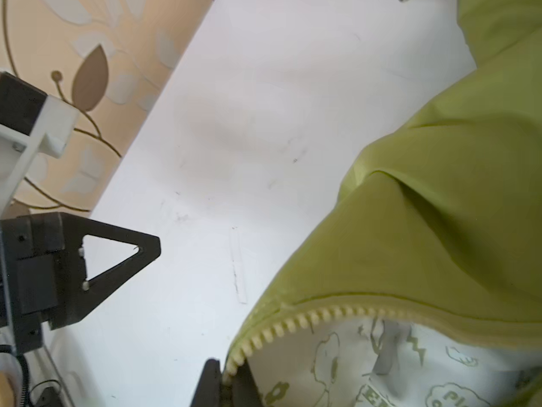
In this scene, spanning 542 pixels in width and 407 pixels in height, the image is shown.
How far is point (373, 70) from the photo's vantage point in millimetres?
367

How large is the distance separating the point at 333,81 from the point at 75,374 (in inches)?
20.69

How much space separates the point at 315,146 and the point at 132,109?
0.401m

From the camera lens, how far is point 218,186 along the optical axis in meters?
0.394

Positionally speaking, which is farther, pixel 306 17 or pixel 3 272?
pixel 306 17

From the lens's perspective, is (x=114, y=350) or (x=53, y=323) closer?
(x=53, y=323)

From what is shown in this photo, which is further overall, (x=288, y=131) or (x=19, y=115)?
(x=288, y=131)

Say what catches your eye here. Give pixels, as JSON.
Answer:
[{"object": "jacket", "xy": [471, 182]}]

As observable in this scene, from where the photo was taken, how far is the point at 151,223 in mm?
417

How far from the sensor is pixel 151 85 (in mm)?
568

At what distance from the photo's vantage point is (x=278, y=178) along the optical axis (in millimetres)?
365

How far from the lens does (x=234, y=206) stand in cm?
37.4

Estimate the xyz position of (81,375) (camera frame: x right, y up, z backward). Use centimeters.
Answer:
(-27.6, -23.4, -37.6)

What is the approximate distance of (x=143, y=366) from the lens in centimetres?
34.5

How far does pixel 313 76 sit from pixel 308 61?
0.092 feet

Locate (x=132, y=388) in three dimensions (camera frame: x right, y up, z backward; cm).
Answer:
(-17.8, -22.2, -34.1)

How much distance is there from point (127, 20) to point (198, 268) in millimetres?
440

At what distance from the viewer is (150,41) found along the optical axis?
0.534 m
